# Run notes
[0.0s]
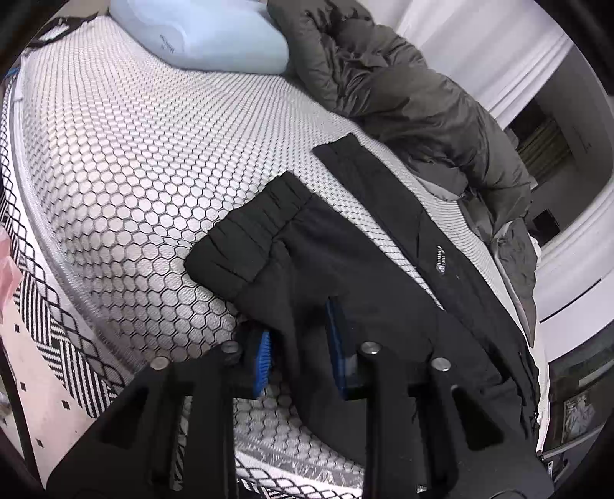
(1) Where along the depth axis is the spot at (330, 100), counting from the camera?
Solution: 48.6 centimeters.
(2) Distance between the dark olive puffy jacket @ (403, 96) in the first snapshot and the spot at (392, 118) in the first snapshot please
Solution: 8.0 centimeters.
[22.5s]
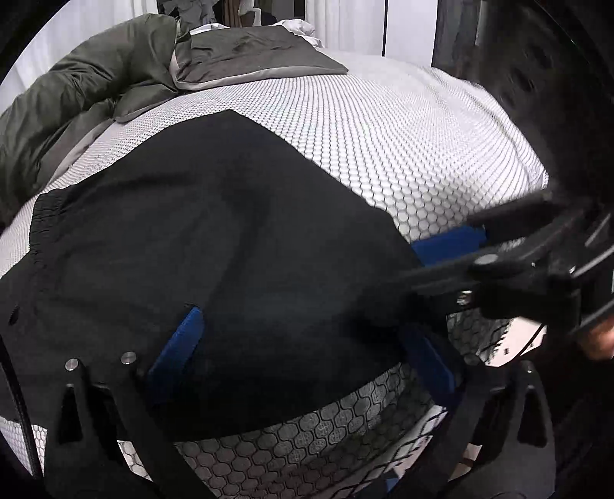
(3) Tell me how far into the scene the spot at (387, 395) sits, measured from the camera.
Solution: 10.8 centimeters.
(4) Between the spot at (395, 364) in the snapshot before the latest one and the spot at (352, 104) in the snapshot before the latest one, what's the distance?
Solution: 56.9 centimeters.
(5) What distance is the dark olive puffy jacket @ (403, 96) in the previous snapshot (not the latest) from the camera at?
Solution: 45.4 centimeters.
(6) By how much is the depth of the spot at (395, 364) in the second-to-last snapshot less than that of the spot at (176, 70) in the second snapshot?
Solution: 38.5 centimeters.
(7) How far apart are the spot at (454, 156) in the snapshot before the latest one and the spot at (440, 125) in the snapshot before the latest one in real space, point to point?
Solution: 10.8 centimeters.
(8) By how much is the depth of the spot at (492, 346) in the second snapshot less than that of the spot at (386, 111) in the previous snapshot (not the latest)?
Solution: 35.8 centimeters.
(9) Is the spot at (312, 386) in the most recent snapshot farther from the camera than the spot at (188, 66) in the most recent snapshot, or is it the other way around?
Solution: The spot at (188, 66) in the most recent snapshot.
